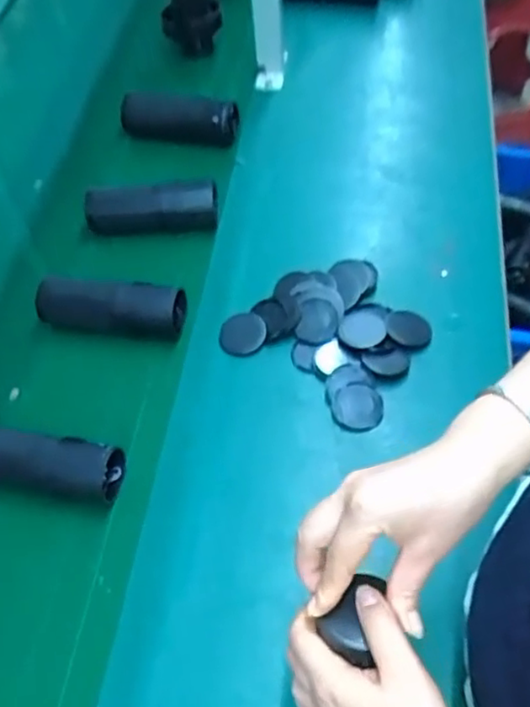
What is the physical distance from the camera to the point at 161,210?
844mm

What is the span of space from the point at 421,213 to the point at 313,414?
1.142ft

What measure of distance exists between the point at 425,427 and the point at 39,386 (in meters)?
0.421

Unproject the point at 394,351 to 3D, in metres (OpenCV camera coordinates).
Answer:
(0.137, -0.001, 0.708)

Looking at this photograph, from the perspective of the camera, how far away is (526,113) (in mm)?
2081

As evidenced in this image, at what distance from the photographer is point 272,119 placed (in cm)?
102.4

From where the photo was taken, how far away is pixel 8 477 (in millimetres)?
620

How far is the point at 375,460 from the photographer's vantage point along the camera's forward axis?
64.8cm

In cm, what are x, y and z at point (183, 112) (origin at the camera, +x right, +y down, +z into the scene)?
(-11.4, -33.7, 96.0)

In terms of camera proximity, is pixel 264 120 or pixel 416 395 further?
pixel 264 120

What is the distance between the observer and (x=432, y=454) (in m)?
0.407

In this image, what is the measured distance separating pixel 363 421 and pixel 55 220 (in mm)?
605

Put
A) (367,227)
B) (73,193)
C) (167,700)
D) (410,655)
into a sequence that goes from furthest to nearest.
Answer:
(73,193) → (367,227) → (167,700) → (410,655)

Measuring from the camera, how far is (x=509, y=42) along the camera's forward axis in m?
2.022

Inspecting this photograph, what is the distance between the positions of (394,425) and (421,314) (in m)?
0.150

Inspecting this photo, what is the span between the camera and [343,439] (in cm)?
65.5

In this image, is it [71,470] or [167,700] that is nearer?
[167,700]

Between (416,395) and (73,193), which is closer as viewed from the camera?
(416,395)

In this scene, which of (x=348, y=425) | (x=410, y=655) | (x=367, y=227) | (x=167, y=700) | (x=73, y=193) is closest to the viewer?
(x=410, y=655)

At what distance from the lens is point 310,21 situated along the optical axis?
3.860 ft

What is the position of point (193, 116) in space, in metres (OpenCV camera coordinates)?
(-0.101, -0.335, 0.970)

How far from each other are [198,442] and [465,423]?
0.316m

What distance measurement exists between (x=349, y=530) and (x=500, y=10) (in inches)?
76.75
